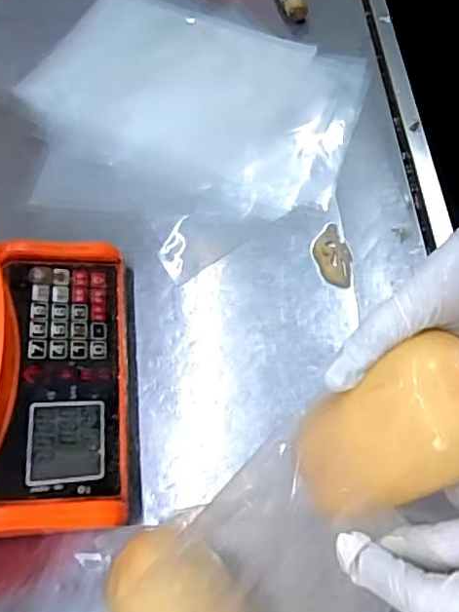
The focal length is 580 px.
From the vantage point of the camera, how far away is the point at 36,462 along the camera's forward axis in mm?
481

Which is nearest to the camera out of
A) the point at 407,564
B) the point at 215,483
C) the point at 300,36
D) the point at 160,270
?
the point at 407,564

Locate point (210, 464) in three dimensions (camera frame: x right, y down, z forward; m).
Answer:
(-0.011, 0.125, 0.514)

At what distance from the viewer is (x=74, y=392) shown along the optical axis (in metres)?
0.51

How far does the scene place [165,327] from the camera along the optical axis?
56.7 cm

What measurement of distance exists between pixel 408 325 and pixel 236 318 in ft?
0.87

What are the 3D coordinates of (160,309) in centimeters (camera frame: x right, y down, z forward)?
(-6.2, -0.1, 57.6)

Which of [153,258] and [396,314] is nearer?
[396,314]

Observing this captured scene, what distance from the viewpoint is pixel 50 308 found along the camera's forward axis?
52.5 centimetres

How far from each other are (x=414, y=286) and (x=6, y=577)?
0.40m

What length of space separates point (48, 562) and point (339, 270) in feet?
1.09

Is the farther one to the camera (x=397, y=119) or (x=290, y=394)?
(x=397, y=119)

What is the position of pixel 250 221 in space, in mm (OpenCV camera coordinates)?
(23, -88, 590)

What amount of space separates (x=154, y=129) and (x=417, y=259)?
0.32 m

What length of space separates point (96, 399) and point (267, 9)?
50.5 cm

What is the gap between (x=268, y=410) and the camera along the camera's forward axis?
0.52 meters

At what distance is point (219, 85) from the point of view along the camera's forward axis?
64.2 centimetres

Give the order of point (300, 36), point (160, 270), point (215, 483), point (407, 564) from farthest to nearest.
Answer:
point (300, 36) > point (160, 270) > point (215, 483) > point (407, 564)

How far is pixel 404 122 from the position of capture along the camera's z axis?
1.862 ft

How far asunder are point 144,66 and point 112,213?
0.18 m

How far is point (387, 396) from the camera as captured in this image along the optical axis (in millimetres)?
300

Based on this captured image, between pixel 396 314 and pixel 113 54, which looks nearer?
pixel 396 314

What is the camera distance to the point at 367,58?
0.62m
